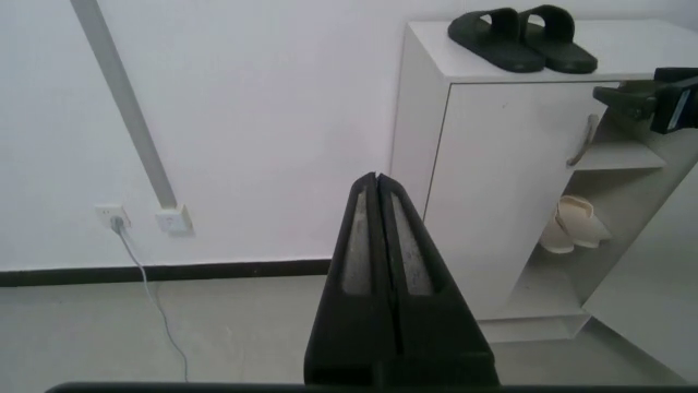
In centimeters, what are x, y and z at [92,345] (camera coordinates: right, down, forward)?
(-74.1, 42.5, 102.6)

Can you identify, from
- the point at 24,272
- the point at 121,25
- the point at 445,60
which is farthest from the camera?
the point at 24,272

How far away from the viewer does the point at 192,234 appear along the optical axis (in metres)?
1.068

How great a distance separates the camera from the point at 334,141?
919mm

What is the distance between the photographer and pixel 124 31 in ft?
2.390

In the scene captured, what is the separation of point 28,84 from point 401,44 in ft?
2.711

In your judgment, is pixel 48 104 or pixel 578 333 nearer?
pixel 48 104

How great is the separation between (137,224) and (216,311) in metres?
0.355

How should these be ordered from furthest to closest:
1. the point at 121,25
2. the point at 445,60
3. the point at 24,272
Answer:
the point at 24,272, the point at 121,25, the point at 445,60

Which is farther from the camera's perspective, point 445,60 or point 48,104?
point 48,104

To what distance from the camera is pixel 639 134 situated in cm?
80.0

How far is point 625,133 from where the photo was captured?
832 mm

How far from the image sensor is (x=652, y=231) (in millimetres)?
784

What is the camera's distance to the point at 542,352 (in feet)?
3.564

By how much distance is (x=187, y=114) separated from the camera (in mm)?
840

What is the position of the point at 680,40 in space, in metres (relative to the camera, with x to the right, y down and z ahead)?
(0.685, -0.326, 0.703)

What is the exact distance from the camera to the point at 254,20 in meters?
0.739

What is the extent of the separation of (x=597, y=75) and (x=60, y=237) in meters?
1.361

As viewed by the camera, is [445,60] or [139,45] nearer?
[445,60]

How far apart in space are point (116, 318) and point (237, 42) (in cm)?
91.1

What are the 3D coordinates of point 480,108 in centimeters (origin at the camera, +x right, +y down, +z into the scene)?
(21.6, -14.6, 55.6)

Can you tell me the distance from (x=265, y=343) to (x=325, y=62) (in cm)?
81.1

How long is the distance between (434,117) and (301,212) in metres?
0.571
